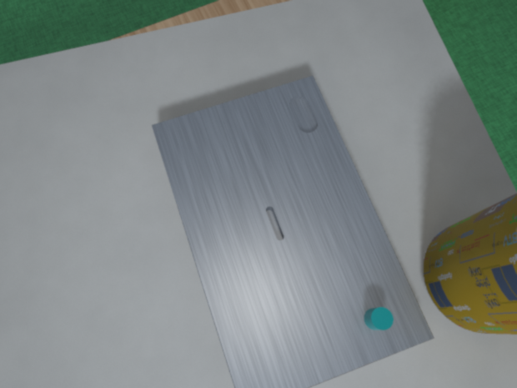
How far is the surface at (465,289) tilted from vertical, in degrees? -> 0 deg
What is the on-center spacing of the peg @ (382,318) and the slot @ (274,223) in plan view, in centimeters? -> 8.4 centimeters
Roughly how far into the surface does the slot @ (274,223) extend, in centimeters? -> 0.9 centimeters
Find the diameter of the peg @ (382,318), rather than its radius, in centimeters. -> 1.3 centimeters
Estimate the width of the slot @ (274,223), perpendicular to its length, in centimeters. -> 0.5 centimeters
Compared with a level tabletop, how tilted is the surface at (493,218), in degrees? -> 90 deg
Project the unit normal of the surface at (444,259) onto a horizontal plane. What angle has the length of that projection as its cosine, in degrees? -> 0 deg
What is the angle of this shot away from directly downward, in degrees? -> 18 deg
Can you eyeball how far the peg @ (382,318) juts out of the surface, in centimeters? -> 1.5 centimeters
